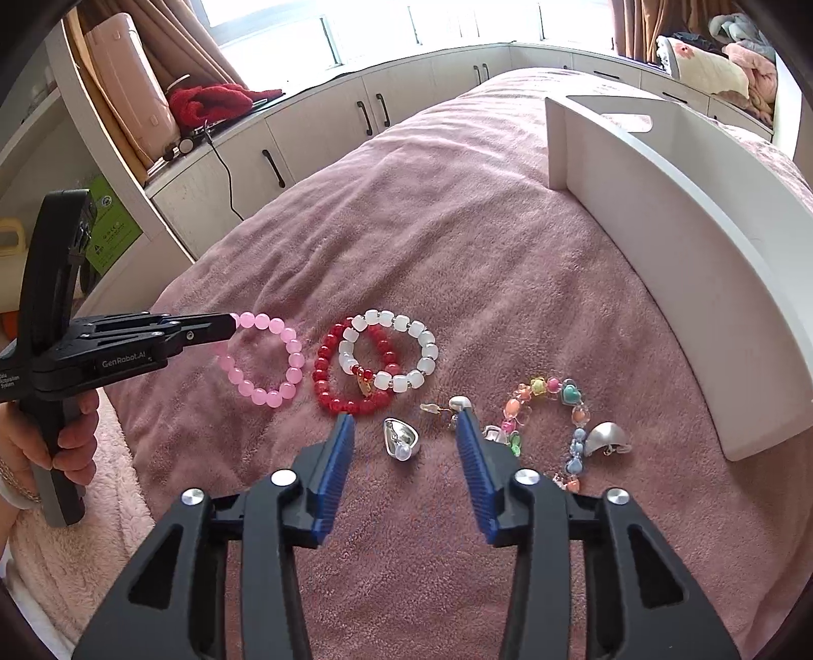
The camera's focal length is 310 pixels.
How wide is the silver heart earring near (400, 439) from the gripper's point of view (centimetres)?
The silver heart earring near (400, 439): about 1.9 centimetres.
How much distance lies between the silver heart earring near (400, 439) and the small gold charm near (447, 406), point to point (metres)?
Around 0.032 metres.
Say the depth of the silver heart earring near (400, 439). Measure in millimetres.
Around 161 millimetres.
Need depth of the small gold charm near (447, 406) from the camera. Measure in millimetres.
It's roughly 171 millimetres from the lens.
